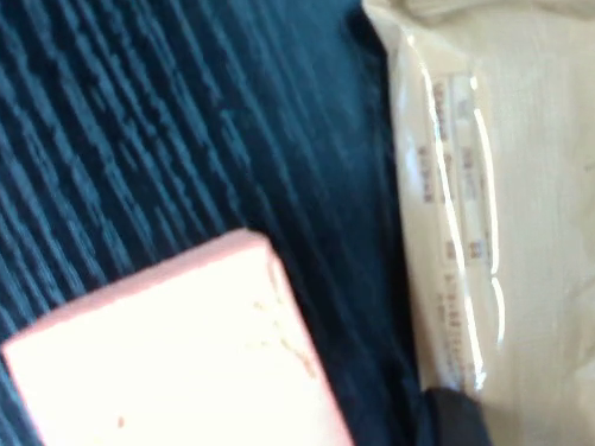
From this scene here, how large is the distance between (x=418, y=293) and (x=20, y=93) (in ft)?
0.256

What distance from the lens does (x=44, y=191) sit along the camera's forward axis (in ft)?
0.413

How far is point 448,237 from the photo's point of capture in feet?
0.426

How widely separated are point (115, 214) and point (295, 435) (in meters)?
0.054

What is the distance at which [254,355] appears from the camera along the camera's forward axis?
9.2cm

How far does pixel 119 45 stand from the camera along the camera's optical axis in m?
0.127

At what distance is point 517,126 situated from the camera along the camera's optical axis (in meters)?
0.131

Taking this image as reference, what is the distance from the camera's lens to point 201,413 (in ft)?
0.301

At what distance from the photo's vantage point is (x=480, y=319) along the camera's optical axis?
5.13 inches

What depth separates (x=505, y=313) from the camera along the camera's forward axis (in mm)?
131

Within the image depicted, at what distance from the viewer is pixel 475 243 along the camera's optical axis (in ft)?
0.430

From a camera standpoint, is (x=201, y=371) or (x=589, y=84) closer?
(x=201, y=371)

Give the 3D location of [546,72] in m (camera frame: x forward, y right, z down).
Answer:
(0.131, 0.044, -0.027)

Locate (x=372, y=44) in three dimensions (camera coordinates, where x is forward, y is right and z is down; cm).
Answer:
(13.2, 1.3, -3.2)

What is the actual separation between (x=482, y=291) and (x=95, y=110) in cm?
7.6

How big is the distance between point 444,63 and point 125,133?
0.187 feet

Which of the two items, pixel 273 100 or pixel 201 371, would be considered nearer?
pixel 201 371

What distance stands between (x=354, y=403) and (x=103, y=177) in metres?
0.063

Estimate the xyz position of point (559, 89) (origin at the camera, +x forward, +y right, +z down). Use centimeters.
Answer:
(13.2, 4.7, -2.4)

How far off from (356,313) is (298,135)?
0.035 meters

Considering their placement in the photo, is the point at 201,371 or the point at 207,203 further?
the point at 207,203
